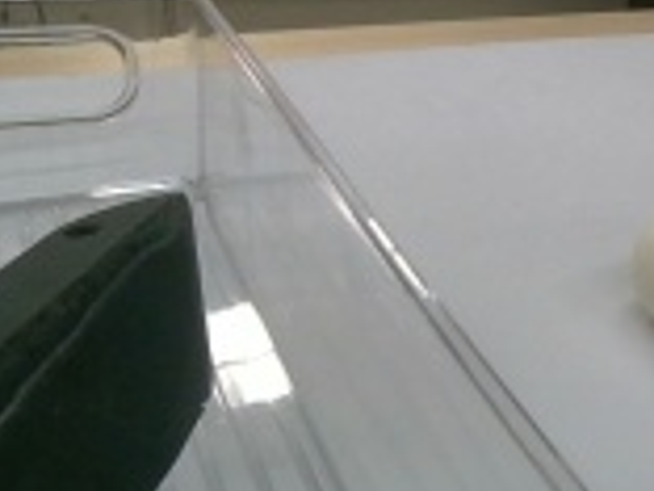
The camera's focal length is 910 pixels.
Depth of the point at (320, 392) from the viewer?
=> 253 millimetres
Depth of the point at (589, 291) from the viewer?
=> 297 millimetres
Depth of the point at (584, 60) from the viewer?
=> 481 millimetres
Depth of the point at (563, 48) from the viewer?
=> 496 millimetres
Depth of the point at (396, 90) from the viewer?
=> 437 millimetres
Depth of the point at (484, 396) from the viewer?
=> 146 millimetres
